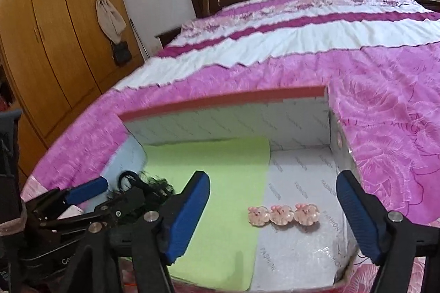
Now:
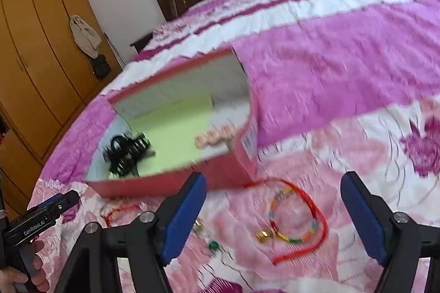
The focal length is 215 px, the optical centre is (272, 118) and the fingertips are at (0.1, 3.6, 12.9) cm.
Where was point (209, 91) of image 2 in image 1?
[268, 135]
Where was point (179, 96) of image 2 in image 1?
[222, 132]
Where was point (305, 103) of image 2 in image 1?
[406, 181]
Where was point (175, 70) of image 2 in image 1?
[224, 99]
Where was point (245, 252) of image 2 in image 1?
out of view
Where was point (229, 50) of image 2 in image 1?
[321, 91]
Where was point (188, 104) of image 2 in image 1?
[235, 147]
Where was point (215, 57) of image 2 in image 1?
[294, 96]
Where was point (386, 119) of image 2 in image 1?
out of view
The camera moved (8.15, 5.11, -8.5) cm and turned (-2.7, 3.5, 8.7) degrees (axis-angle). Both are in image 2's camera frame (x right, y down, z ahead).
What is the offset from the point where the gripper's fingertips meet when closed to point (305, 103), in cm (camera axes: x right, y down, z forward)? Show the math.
In image 1: (406, 181)
Lens distortion: too large to triangulate
Depth by eye ≈ 26.2 cm
Right of the camera = (x - centre x) · depth / focal length = (305 - 272) · 26.2 / 215 = 4.0 cm
Down from the camera = (y - centre y) · depth / focal length = (103 - 118) · 26.2 / 215 = -1.8 cm
From the fingertips = (right, down, depth) - fingertips = (4.0, -1.8, 26.2) - (0.1, 3.6, 12.9) = (3.9, -5.4, 13.3) cm
If I closed now, would that point be between the fingertips? no
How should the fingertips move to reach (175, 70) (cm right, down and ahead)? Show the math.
In image 1: (224, 99)
Lens distortion: too large to triangulate
Depth by eye ≈ 28.6 cm
Right of the camera ≈ -14.1 cm
Down from the camera ≈ -7.0 cm
From the fingertips = (right, down, depth) - fingertips = (-14.1, -7.0, 28.6) - (0.1, 3.6, 12.9) = (-14.2, -10.6, 15.7) cm
If I closed now, would that point be between the fingertips? no
